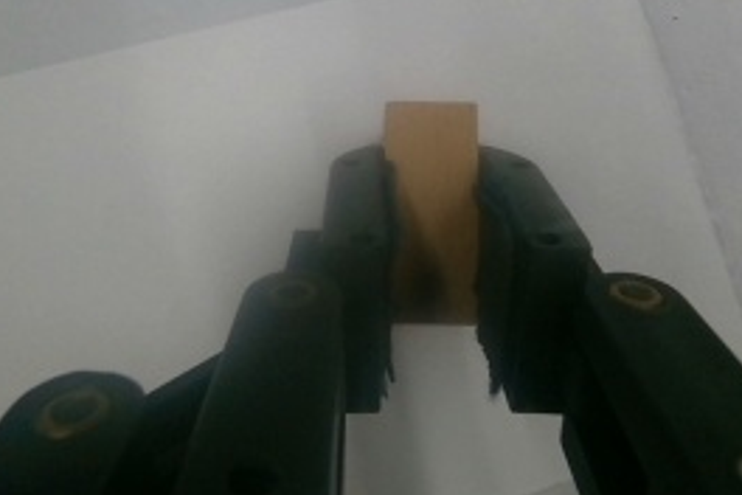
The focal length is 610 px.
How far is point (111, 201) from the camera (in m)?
0.116
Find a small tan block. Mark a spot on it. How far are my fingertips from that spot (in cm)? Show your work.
Where the fingertips would meet: at (426, 218), depth ≈ 11.2 cm
Small tan block: at (431, 175), depth ≈ 9.6 cm
Forward = object depth - fingertip depth = 9.6 - 11.2 = -1.6 cm
Right of the fingertips ≈ -0.1 cm
Down from the fingertips ≈ -0.8 cm
Total distance = √(forward² + right² + down²) = √((-1.6)² + (-0.1)² + (-0.8)²) = 1.8 cm
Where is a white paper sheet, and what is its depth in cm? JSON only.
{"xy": [133, 195], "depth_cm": 11.6}
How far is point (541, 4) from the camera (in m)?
0.127
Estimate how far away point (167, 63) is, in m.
0.120
